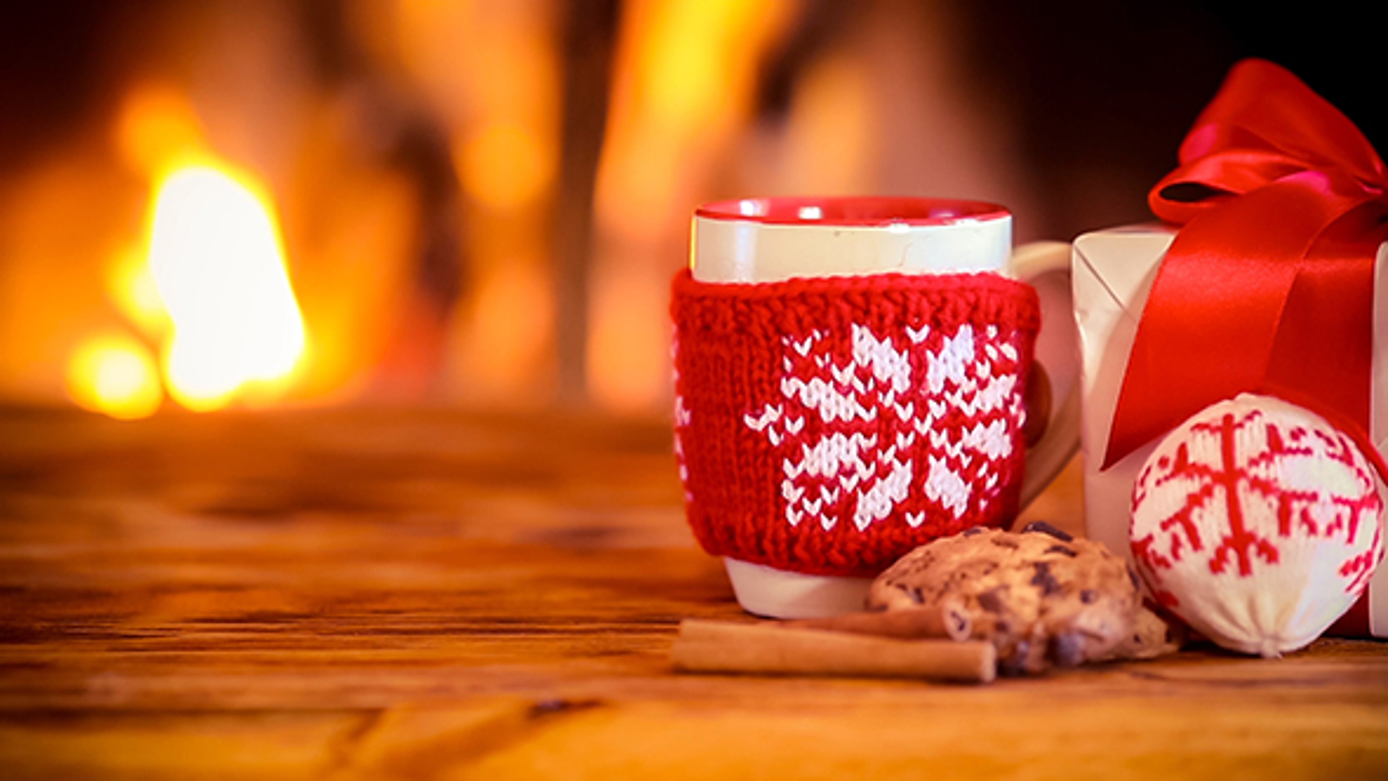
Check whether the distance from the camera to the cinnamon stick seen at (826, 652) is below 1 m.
yes

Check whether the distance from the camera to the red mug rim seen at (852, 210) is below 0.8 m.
yes

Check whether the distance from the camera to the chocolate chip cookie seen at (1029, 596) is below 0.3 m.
no

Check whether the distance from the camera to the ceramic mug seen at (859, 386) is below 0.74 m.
yes

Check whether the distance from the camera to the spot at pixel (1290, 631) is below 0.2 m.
no

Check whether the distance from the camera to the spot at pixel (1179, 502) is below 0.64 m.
yes

